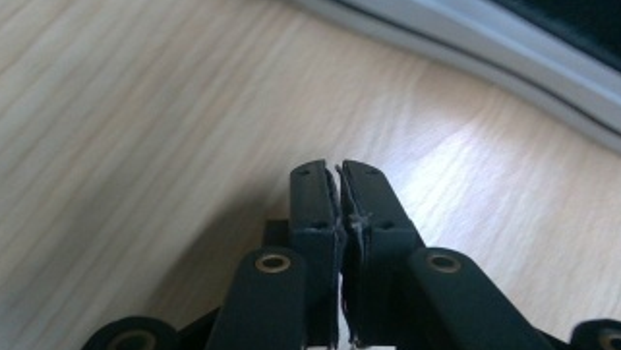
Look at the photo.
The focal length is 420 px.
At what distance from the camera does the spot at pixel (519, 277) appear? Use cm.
13.0
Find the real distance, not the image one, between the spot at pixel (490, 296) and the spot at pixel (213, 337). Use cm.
4.2
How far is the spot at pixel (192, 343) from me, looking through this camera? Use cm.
6.3
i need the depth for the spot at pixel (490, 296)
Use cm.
6.4
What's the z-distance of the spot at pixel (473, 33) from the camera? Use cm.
13.1
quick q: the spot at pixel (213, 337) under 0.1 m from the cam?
Yep
